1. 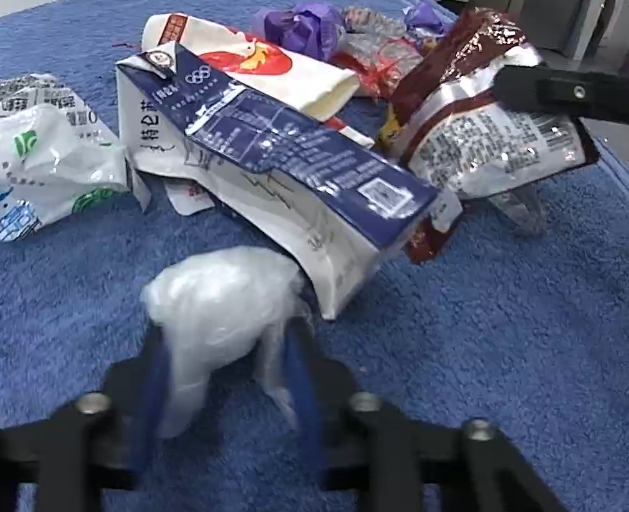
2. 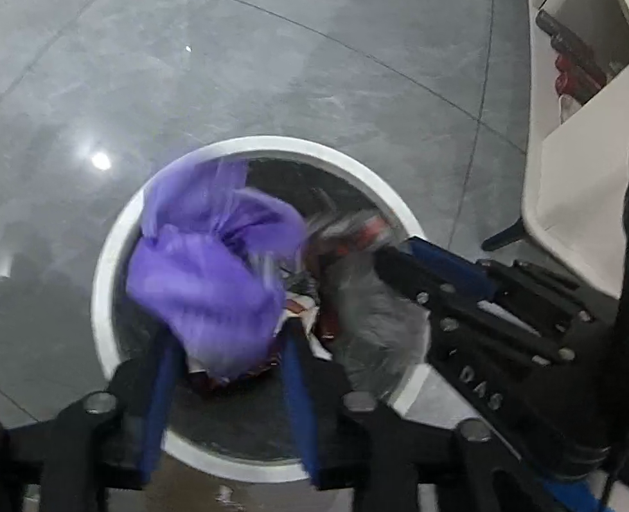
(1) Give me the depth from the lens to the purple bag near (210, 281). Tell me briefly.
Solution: The purple bag near (210, 281) sits about 90 mm away.
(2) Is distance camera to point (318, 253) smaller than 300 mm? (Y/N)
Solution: N
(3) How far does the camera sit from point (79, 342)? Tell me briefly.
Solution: 455 mm from the camera.
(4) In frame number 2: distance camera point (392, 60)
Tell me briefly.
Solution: The camera is 698 mm from point (392, 60).
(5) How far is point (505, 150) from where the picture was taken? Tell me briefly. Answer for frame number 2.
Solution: Estimated at 715 mm.
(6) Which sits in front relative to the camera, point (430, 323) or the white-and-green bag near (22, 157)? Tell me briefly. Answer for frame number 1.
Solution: The white-and-green bag near (22, 157).
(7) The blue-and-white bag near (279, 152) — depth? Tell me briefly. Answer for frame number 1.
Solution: The depth is 123 mm.
